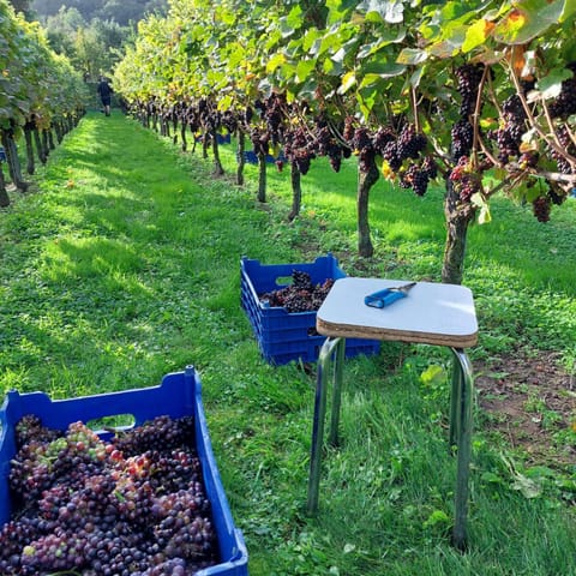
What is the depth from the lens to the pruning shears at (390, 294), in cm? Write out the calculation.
Edge pixels: (364, 304), (416, 284)
True size across the line of sight: about 20.7 cm
Size in pixels = sqrt((416 - 364)^2 + (304 - 284)^2) = 56 px
Focal length: about 540 px
Depth = focal length * true size / size in pixels = 540 * 20.7 / 56 = 199.6 cm
